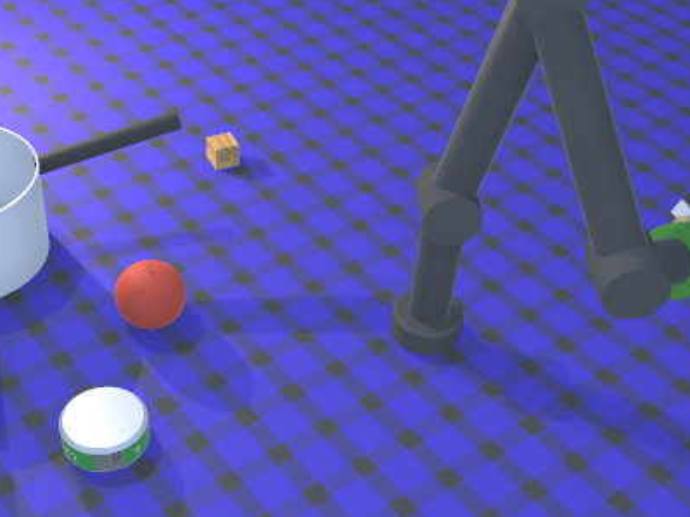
How far does the camera sit from the can at <104, 429>?
1: 579 cm
2: 314 cm
3: 171 cm
4: 93 cm
4

Estimate the distance from the camera to the cube at <222, 151>.
1: 381 cm
2: 654 cm
3: 130 cm
4: 223 cm
3

How far away from the viewer does the point at <638, 339> sit?
1: 66 cm
2: 39 cm
3: 113 cm
3

Estimate the camera's range to the point at <531, 56>.
1: 15 cm
2: 27 cm
3: 48 cm
4: 87 cm
4

How far away from the viewer does the point at <488, 165> sit?
1: 94 cm
2: 46 cm
1

Distance of the point at <2, 166> from the lens?
1: 119 cm
2: 62 cm
1

